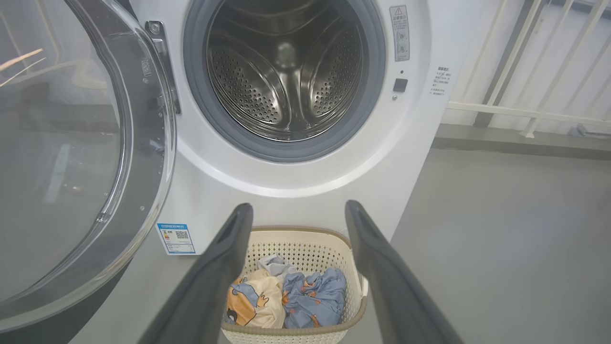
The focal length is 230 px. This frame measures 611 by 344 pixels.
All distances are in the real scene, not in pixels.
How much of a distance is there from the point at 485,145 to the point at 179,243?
5.131 feet

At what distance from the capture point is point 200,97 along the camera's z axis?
390 millimetres

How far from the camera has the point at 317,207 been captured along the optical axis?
525 millimetres

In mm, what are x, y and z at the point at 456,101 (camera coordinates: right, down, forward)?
(864, -376, 1323)

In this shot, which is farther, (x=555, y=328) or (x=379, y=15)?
(x=555, y=328)

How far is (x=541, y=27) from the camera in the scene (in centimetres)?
109.6

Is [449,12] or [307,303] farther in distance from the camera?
[307,303]

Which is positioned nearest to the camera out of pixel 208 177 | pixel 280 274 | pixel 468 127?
pixel 208 177

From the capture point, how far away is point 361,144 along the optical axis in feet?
1.534

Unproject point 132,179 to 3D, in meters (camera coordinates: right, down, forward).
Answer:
(-0.210, 0.015, 0.284)

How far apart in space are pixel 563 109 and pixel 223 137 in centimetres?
186.5

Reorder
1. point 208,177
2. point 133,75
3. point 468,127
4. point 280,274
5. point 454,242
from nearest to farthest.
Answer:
point 133,75 < point 208,177 < point 280,274 < point 454,242 < point 468,127

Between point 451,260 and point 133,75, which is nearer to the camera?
point 133,75

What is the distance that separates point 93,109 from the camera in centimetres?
26.0

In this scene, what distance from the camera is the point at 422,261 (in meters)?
0.645

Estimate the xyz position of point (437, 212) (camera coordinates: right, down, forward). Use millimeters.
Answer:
(473, 162, 834)

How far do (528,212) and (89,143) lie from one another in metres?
1.279

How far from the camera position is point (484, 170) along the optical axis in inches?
44.39

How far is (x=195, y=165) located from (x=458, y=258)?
28.80 inches

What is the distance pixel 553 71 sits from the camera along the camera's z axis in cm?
119.0

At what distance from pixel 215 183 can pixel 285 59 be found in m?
0.392

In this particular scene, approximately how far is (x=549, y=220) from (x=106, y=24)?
131.5cm

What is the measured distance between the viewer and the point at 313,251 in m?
0.561
